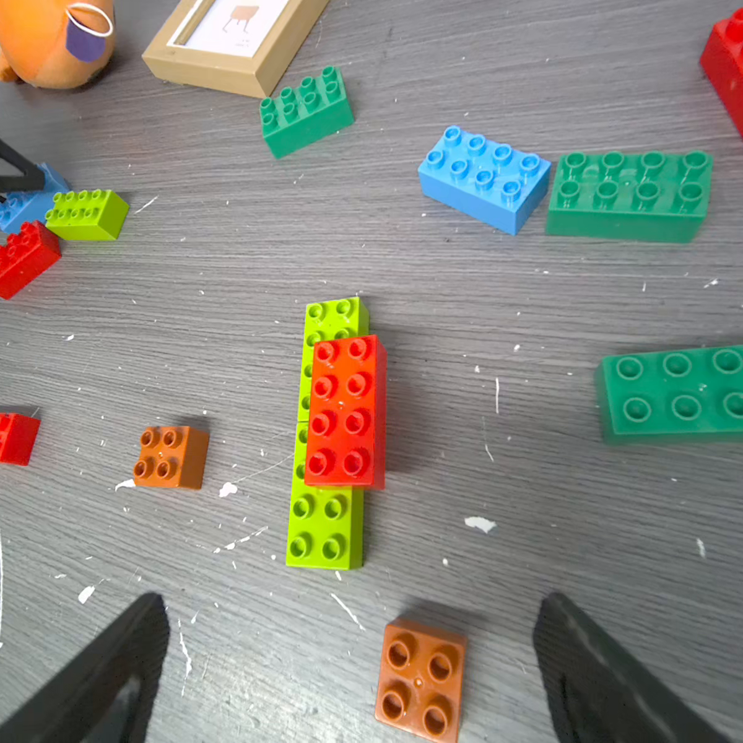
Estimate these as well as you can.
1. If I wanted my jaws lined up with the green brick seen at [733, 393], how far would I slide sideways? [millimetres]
right 135 millimetres
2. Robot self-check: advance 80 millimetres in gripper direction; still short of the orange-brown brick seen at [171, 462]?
yes
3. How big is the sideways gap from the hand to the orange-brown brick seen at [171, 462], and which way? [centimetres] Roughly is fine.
left 10 centimetres
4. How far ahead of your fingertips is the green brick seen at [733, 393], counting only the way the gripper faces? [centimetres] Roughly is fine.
~7 centimetres
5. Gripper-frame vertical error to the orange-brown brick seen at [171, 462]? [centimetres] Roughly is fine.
down 6 centimetres
